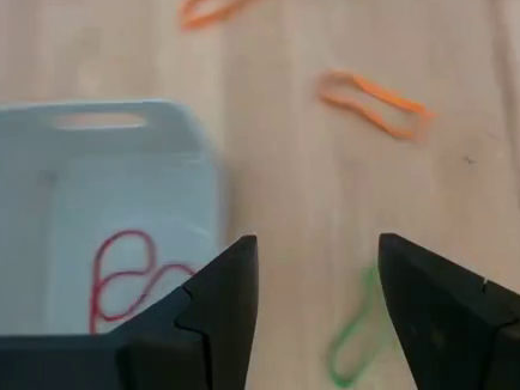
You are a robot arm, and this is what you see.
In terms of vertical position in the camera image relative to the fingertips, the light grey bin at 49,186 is further up.
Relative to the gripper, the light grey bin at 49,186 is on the left.
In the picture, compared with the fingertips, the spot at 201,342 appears lower.
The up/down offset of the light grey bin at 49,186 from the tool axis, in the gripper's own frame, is 3.3 centimetres down.
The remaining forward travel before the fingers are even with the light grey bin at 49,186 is 13.3 centimetres.
